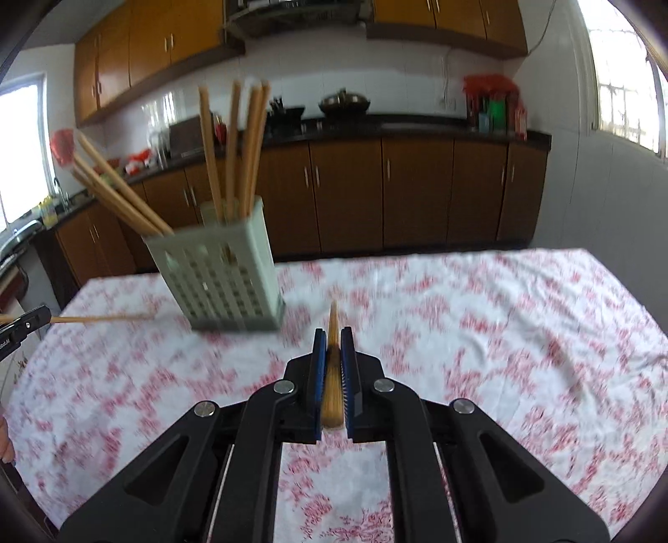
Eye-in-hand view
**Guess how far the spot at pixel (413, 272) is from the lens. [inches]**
15 in

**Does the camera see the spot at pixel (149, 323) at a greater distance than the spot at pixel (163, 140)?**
no

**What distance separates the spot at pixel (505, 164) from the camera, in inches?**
47 in

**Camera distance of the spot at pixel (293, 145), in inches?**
48 in

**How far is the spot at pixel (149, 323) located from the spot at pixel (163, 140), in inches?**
78 in

